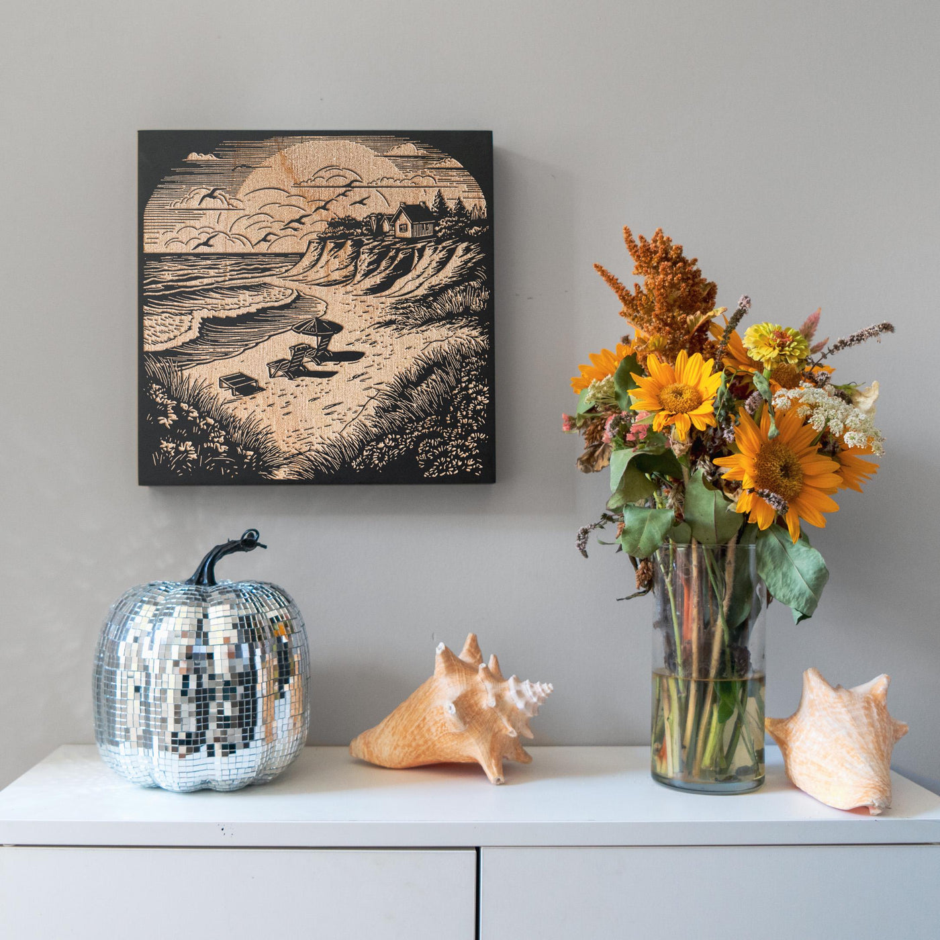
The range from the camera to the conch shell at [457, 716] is 100.8 centimeters.
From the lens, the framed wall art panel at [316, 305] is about 113.9 centimeters away.
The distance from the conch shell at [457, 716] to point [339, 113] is 58.6 centimeters.
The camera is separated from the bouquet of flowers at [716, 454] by 97.7 centimeters.
